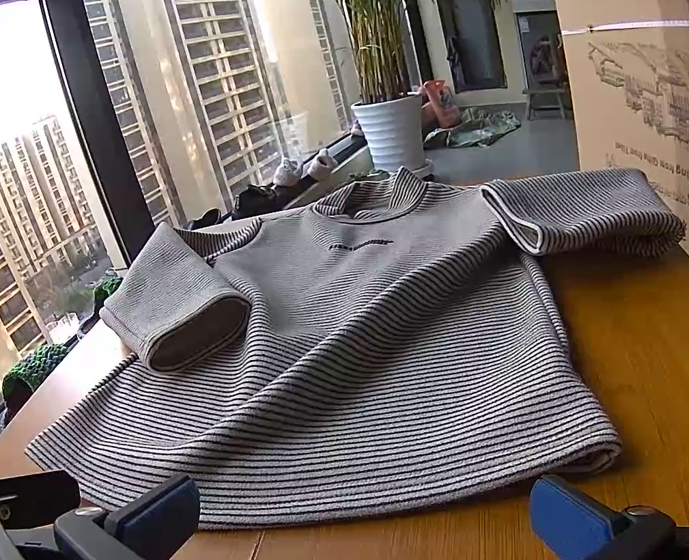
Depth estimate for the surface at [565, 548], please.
Approx. 10cm.

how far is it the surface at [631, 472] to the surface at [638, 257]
Approx. 21cm.

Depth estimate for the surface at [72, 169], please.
Approx. 119cm.

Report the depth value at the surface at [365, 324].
Approx. 29cm.

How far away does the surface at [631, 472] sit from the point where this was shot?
Approx. 18cm.

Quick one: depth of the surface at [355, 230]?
Approx. 49cm.

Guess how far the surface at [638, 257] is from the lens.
Approx. 34cm.

